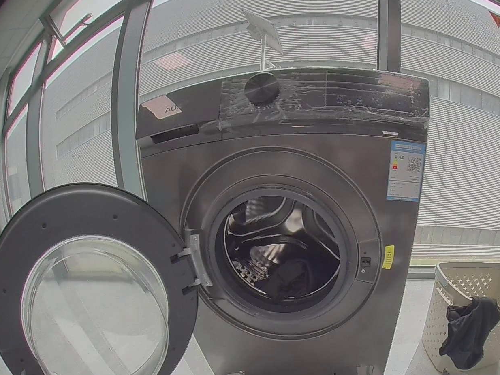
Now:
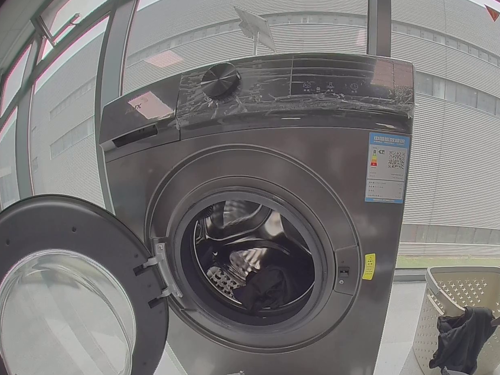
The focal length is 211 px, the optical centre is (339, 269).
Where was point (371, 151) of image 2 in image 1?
[393, 156]
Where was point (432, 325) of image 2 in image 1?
[441, 316]
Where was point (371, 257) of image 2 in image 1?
[391, 248]
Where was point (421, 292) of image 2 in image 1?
[429, 289]
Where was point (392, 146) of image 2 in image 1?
[410, 152]
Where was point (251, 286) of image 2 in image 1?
[275, 277]
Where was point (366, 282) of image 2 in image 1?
[385, 272]
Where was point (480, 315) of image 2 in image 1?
[486, 304]
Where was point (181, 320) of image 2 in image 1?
[209, 309]
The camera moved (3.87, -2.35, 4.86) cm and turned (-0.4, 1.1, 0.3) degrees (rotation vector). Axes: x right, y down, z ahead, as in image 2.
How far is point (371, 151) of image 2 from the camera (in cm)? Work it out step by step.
Same point in image 1: (393, 156)
Lens distortion: too large to triangulate
Estimated depth ≈ 29.4 cm
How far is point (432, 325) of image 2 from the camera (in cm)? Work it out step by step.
Same point in image 1: (441, 316)
Lens distortion: too large to triangulate
Estimated depth ≈ 62.3 cm
